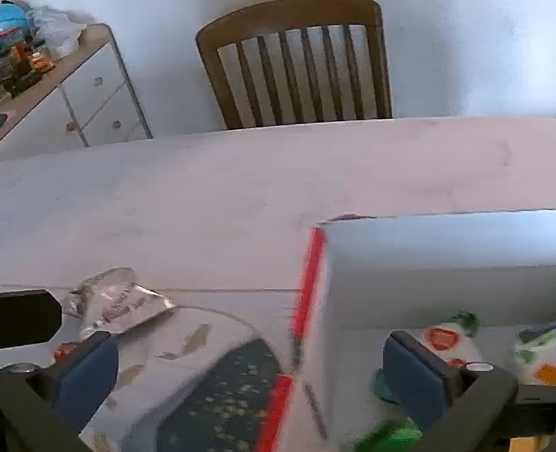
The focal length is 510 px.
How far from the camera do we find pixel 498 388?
81 mm

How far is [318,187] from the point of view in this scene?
56.0cm

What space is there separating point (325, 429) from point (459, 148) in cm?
37.1

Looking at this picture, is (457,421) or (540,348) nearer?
(457,421)

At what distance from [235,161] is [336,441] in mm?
401

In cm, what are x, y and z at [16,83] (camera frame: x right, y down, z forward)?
(-63.7, -34.7, 110.1)

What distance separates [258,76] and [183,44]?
0.799 feet

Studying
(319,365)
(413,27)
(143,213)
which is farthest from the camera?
(413,27)

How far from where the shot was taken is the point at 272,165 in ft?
2.017

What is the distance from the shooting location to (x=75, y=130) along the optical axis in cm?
116.1

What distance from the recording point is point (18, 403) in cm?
7.2

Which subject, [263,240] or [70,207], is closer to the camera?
[263,240]

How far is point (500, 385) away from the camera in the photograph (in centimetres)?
8.3

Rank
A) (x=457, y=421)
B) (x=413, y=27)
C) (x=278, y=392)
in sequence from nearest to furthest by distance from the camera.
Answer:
(x=457, y=421), (x=278, y=392), (x=413, y=27)

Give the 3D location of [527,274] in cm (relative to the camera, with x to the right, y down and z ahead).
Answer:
(17.7, 3.4, 33.0)

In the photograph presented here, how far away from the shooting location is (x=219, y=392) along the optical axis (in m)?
0.382

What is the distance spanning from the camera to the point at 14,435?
6.6cm

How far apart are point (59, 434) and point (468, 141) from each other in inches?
22.77

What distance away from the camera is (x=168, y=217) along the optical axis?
1.910ft

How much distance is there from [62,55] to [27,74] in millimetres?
149

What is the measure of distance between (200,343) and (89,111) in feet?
3.217

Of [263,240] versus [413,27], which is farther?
[413,27]

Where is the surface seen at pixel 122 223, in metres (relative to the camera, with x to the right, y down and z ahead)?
(-0.187, -0.003, 0.594)
